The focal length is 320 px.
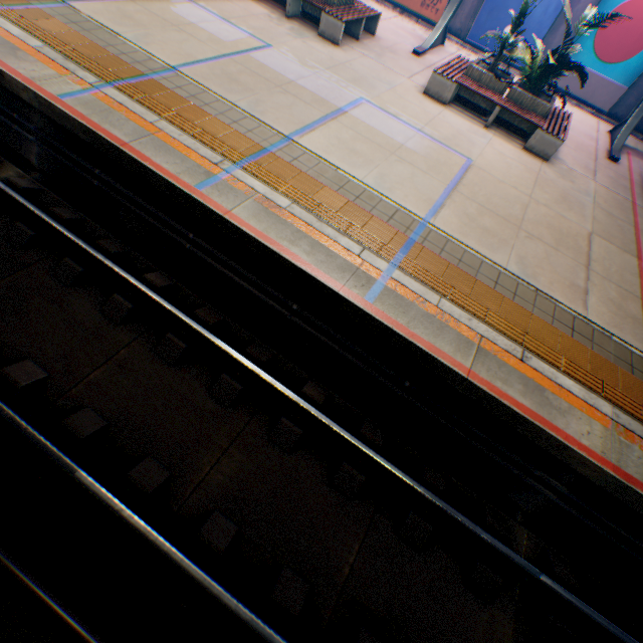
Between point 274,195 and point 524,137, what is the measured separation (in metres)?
8.42

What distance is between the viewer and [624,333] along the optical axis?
5.44m

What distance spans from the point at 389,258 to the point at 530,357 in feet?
8.14

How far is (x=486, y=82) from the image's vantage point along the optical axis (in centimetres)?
886

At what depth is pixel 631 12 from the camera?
34.8 feet

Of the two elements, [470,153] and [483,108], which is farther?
[483,108]

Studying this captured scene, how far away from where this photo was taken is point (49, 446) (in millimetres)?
3365

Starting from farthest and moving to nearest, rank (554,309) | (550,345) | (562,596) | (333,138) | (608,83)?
(608,83), (333,138), (554,309), (550,345), (562,596)

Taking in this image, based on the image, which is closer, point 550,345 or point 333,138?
point 550,345

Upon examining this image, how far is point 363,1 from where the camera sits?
13.4 metres

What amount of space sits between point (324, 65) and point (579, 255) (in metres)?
7.76

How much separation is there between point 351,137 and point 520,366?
18.0ft

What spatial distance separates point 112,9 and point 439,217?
865 cm

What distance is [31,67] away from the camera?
17.7ft

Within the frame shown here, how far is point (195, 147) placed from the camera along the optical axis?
209 inches

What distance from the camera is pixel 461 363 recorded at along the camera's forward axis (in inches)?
167

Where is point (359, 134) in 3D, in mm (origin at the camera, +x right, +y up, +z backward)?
(813, 4043, -6938)

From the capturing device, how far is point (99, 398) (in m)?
4.06

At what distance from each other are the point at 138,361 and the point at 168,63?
6.17 meters

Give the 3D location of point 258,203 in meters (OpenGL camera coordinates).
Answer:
(-0.97, 1.82, -4.96)

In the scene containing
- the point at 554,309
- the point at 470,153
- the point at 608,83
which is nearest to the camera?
the point at 554,309

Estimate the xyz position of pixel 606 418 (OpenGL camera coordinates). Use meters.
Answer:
(3.86, -1.31, -4.36)

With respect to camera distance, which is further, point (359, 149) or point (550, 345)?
point (359, 149)
